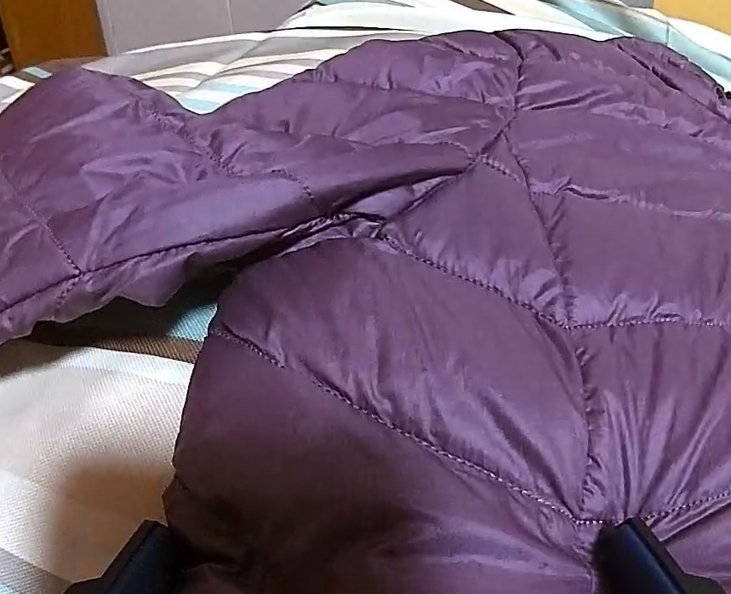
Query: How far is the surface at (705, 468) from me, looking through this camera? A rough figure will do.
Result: ~92 millimeters
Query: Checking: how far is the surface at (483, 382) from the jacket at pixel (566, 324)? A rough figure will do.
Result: ~29 millimeters
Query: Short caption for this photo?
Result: Puffer jacket laid on a bed
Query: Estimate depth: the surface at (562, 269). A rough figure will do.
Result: ~133 millimeters
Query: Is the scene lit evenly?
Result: No, the bottom is in shadow
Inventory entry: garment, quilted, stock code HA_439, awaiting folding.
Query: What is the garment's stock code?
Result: HA_439
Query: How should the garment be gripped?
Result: Pinch a fold of the fabric gently so the thin shell doesn't tear.
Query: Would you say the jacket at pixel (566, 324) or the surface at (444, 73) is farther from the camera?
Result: The surface at (444, 73)
